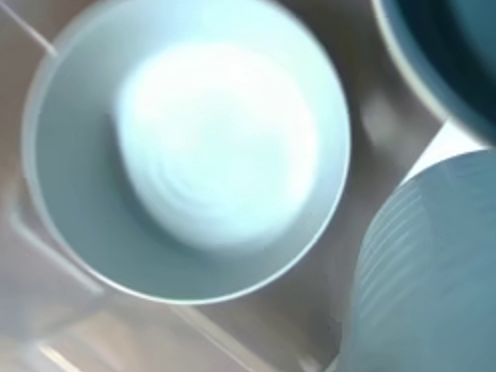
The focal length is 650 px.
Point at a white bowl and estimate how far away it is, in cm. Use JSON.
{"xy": [189, 127], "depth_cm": 28.5}
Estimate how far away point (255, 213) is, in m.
0.290
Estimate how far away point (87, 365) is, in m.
0.307
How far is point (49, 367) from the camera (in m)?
0.307
